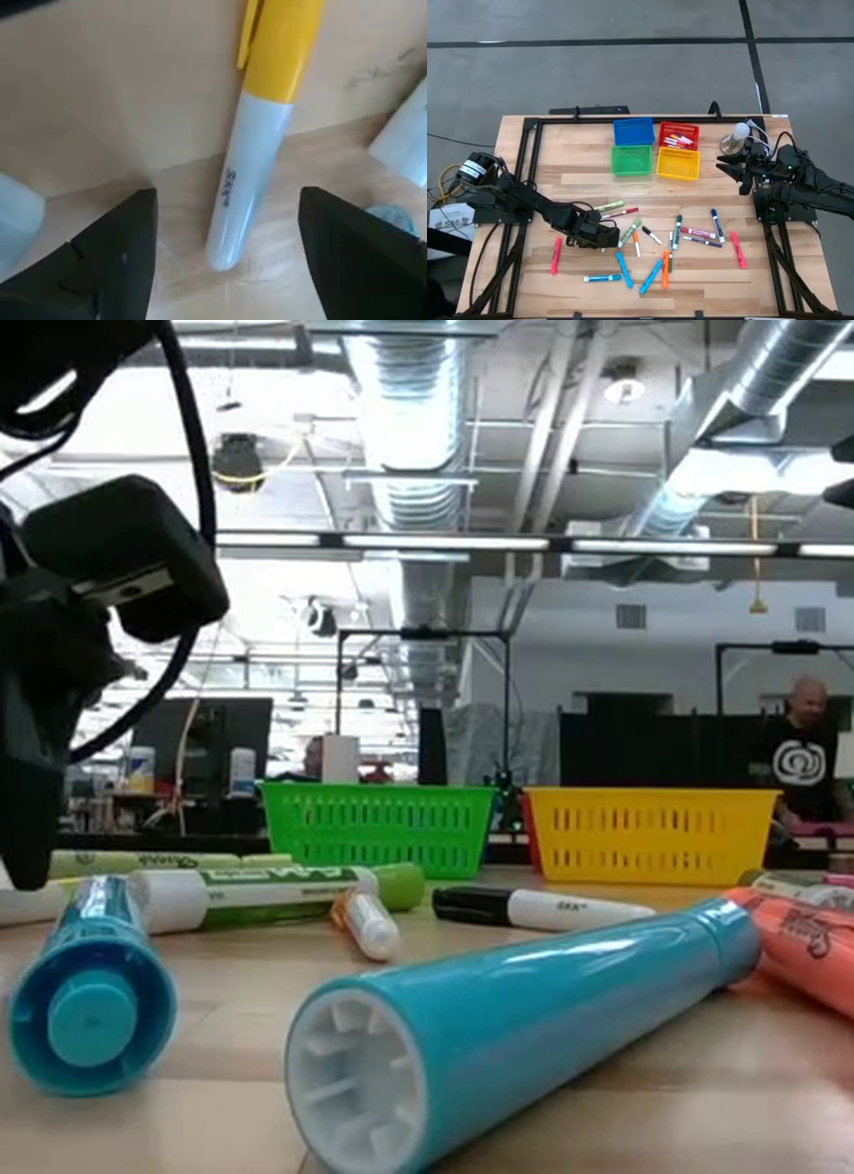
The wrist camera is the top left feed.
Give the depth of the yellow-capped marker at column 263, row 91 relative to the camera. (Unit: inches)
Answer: It's about 3.7 inches away.
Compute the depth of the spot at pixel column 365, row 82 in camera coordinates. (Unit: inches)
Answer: I'd estimate 4.6 inches.
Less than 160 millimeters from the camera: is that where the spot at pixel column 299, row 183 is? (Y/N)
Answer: Y
